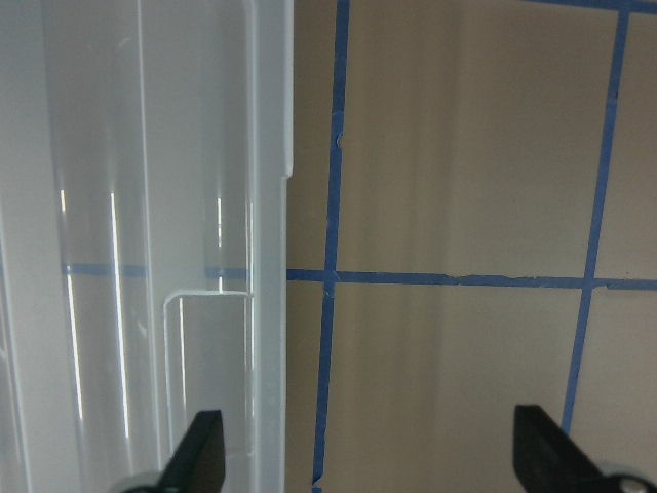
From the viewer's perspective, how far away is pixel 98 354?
408mm

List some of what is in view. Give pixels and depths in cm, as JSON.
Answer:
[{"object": "lid", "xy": [133, 204], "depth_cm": 38.7}]

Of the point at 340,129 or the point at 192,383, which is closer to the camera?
the point at 340,129

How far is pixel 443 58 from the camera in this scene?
0.389 m

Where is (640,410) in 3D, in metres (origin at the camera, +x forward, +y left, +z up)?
(0.476, -0.310, -0.164)

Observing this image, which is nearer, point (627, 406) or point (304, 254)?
point (304, 254)

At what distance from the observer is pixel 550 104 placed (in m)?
0.406

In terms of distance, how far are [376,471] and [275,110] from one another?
1.243 ft

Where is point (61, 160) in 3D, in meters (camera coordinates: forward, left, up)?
(0.374, 0.212, 0.067)

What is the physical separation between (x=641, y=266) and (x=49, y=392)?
543mm

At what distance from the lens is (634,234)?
1.435 feet

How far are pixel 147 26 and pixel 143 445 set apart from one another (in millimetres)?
353

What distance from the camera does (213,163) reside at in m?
0.387

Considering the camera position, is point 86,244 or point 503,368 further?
point 503,368

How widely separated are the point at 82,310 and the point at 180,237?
0.338 ft

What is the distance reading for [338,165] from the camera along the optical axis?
39.8 centimetres

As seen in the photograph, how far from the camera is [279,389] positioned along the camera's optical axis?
23.1 cm

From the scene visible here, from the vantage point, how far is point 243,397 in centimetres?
42.9
